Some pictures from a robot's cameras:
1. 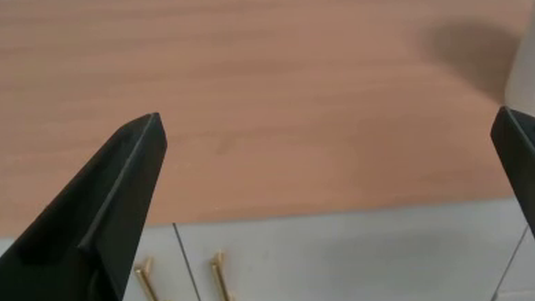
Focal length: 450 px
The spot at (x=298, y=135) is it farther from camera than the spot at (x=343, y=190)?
yes
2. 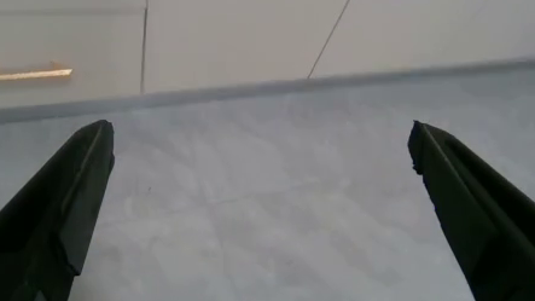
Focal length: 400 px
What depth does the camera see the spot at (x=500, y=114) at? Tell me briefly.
It's roughly 49.4 inches from the lens.
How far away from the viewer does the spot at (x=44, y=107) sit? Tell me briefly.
Maybe 30.3 inches.
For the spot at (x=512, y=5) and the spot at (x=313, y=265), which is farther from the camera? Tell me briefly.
the spot at (x=512, y=5)
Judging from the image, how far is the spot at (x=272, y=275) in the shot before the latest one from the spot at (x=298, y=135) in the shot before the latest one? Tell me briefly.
That's roughly 6.4 inches.
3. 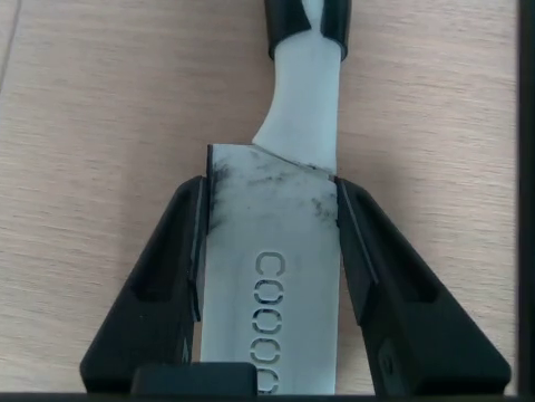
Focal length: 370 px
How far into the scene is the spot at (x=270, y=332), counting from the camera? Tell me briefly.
Its depth is about 4.5 inches.
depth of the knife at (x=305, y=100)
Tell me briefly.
Approximately 5.1 inches.
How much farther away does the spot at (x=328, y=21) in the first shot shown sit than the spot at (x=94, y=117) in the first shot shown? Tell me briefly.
6.7 inches.
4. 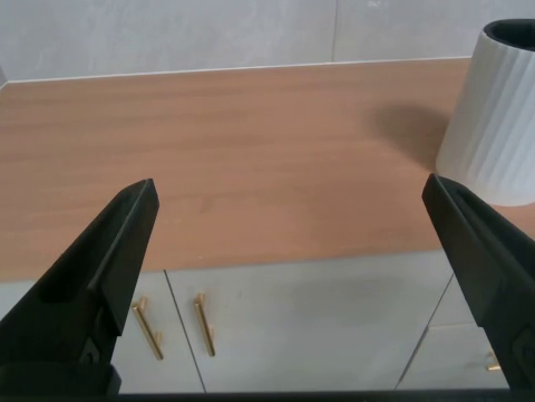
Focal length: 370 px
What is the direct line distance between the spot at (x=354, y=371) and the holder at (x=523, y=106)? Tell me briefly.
That's roughly 21.9 inches.
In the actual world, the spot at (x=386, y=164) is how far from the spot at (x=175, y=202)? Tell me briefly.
Roughly 12.6 inches.
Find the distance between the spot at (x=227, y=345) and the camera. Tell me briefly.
Around 22.5 inches.
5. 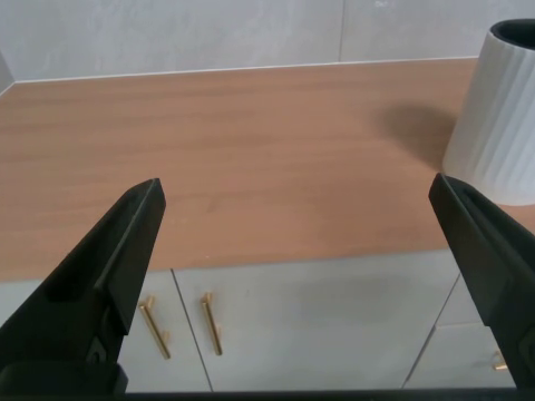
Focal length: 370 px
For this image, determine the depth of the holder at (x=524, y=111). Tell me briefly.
It's roughly 15.5 inches from the lens.
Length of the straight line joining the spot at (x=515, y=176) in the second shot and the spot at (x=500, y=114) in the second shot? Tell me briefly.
approx 8.5 inches
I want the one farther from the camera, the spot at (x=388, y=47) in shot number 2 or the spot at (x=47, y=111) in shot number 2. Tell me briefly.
That would be the spot at (x=388, y=47) in shot number 2.
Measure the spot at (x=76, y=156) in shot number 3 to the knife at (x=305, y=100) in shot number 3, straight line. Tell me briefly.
roughly 3.5 inches
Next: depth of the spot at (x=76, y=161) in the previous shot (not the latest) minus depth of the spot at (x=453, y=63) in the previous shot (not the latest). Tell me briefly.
Looks like -12.9 inches.
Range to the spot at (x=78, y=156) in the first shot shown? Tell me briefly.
About 19.4 inches from the camera.
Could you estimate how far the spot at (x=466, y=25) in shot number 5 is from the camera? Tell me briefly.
I'd say 33.5 inches.
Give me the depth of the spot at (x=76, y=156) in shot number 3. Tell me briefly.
Approximately 5.4 inches.
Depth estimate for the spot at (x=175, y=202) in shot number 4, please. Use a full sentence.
The camera is 19.3 inches from the spot at (x=175, y=202) in shot number 4.
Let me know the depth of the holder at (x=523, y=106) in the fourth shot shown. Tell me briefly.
The depth is 15.5 inches.
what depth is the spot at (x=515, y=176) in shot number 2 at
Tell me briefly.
Depth: 44.9 inches.
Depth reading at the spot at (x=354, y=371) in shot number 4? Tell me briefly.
Maybe 28.0 inches.
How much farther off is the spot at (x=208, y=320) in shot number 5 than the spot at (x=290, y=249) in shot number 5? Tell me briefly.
Roughly 2.6 inches farther from the camera.
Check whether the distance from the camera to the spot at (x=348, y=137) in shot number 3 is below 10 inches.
yes
